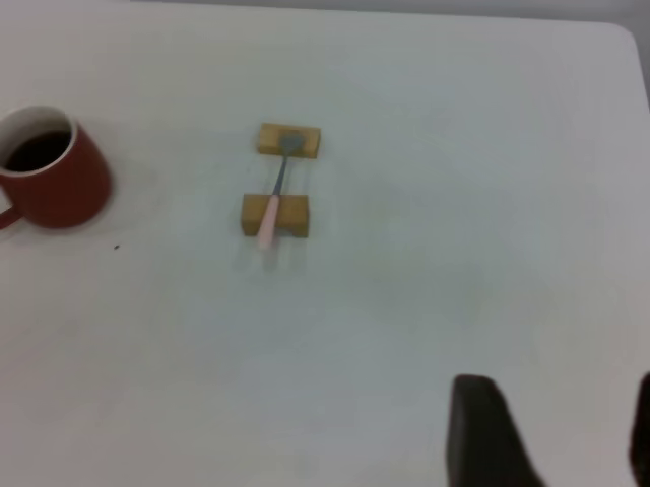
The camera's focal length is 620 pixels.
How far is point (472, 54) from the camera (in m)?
0.704
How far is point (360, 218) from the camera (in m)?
0.595
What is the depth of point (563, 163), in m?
0.627
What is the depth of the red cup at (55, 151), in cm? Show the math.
True size: about 10.7 cm
Edge pixels: (55, 109), (55, 227)
Size in the image = 227 - 109 = 118 px
Distance from the camera = focal length * true size / size in the image = 620 * 10.7 / 118 = 56.2 cm
